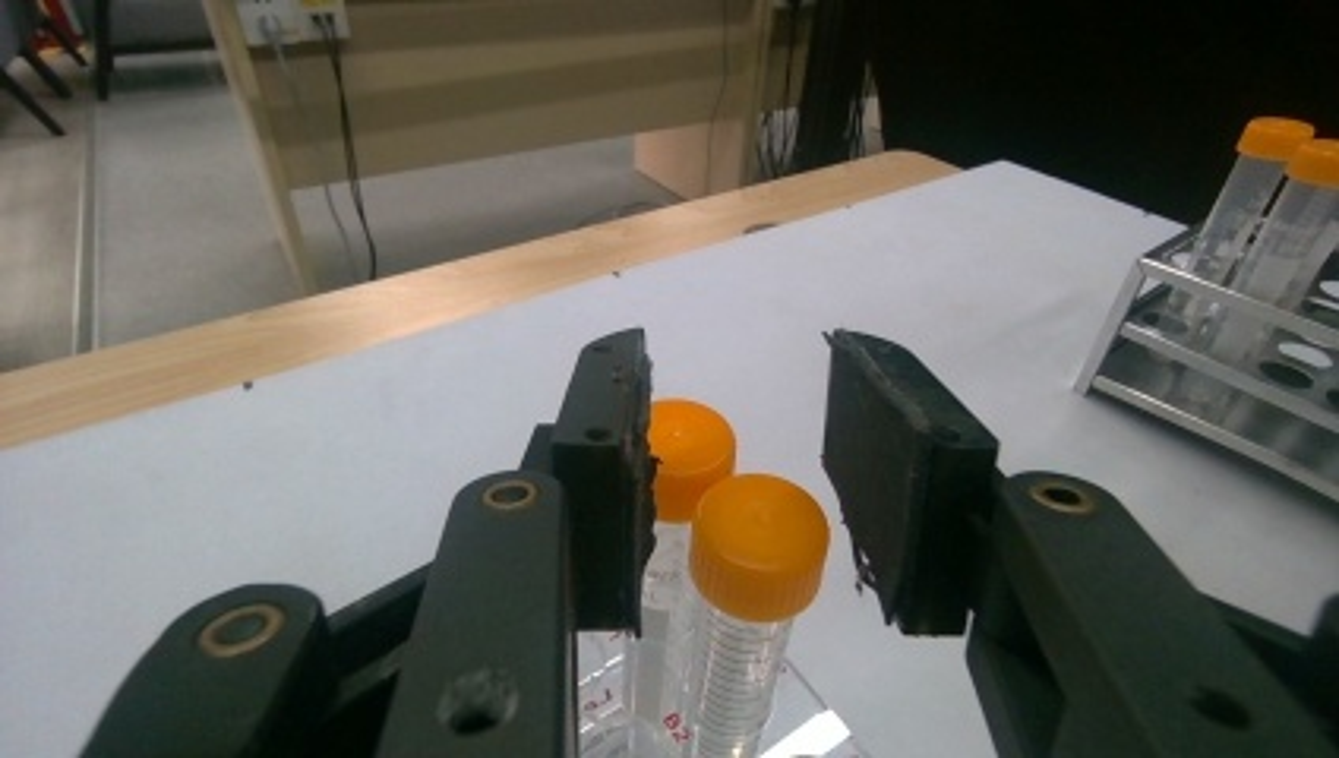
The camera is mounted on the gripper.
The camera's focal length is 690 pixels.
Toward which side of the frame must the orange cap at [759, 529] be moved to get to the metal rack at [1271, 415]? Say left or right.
right
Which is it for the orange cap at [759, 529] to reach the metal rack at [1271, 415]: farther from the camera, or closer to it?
farther
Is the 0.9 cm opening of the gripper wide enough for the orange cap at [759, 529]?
no
